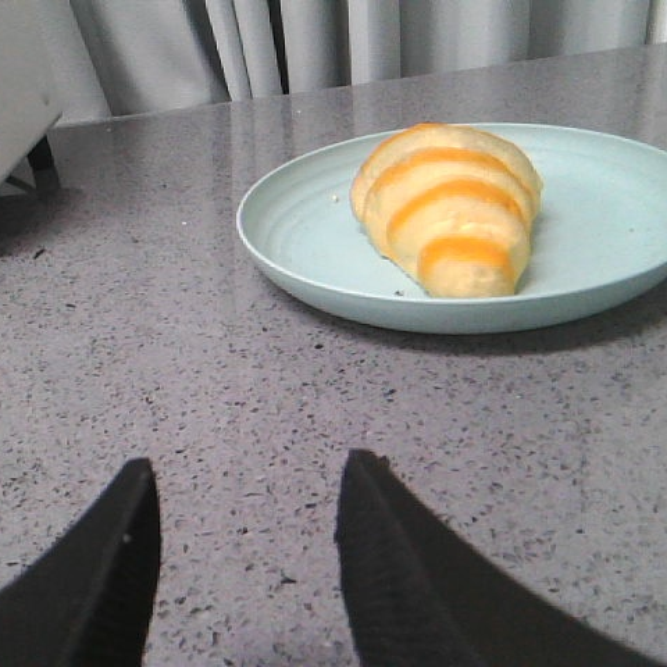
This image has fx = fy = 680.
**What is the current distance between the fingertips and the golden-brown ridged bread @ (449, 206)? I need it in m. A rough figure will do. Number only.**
0.19

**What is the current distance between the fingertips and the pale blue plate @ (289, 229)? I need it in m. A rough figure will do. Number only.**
0.24

